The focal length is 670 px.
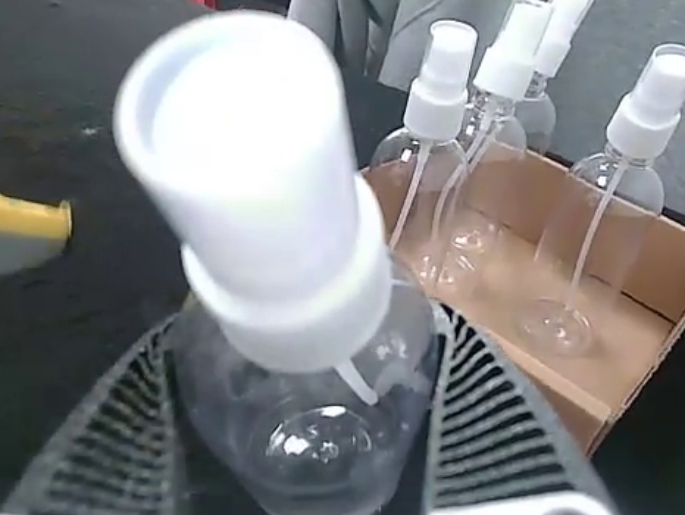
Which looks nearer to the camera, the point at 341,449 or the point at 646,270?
the point at 341,449

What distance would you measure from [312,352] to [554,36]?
250mm

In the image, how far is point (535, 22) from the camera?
27.5 cm

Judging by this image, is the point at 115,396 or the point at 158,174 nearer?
the point at 158,174

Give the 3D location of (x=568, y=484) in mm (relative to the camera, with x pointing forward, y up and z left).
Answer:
(88, -29, -29)

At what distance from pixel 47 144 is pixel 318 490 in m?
0.344

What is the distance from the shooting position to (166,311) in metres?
0.303

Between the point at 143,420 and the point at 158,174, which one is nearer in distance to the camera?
the point at 158,174

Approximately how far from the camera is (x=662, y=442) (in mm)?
283

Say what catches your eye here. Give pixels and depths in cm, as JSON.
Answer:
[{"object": "box", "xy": [644, 309], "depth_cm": 34.2}]

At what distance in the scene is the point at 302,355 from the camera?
9.4 cm

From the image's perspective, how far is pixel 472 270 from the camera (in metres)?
0.345

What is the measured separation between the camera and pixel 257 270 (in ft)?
0.252

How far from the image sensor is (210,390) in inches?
4.19

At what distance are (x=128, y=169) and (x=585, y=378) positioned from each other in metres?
0.265

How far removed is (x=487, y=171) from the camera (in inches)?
12.00

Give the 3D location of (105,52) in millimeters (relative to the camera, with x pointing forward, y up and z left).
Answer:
(489, 153, 177)
